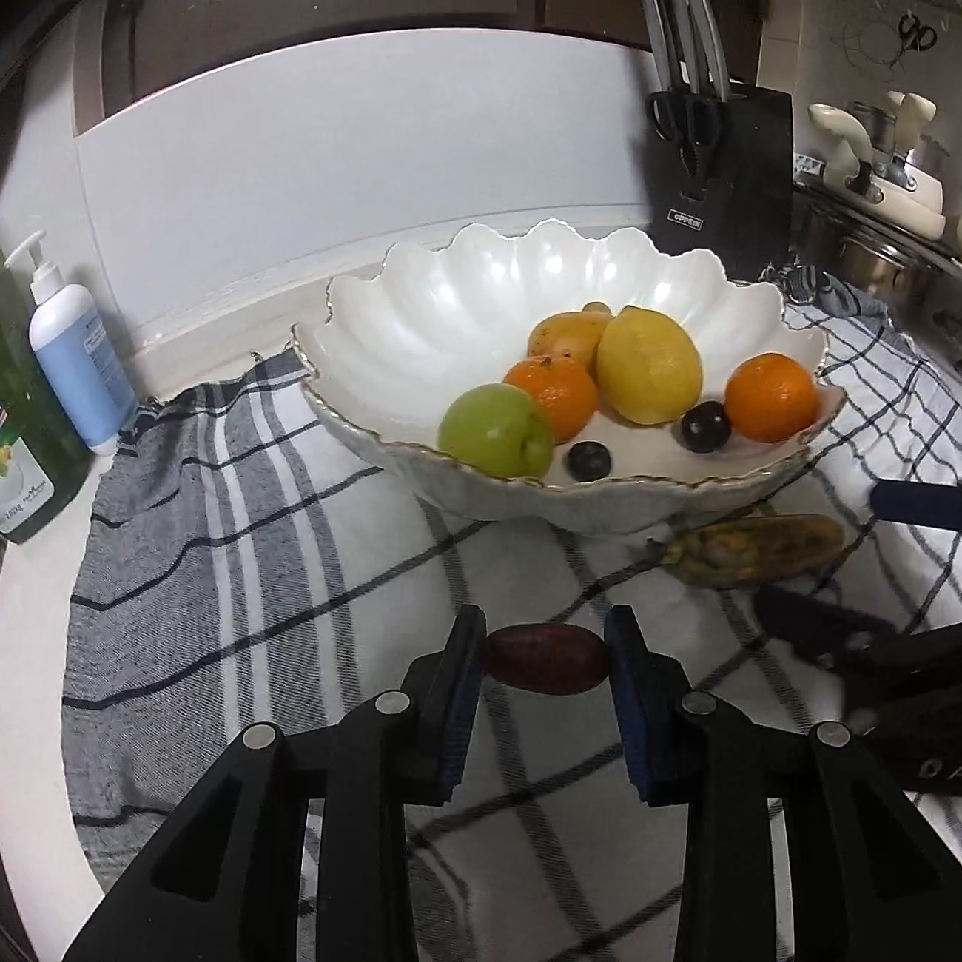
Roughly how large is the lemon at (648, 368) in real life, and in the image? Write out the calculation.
True size ~ 6.0 cm
Opposite edges: (609, 321), (685, 412)
Apparent size = sqrt((685 - 609)**2 + (412 - 321)**2) = 119 px
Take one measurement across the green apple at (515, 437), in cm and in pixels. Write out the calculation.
True size ~ 4.6 cm
Opposite edges: (451, 405), (552, 456)
Apparent size = sqrt((552 - 451)**2 + (456 - 405)**2) = 113 px
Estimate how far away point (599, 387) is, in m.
0.229
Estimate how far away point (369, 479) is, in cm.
22.0
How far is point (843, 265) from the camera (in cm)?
40.0
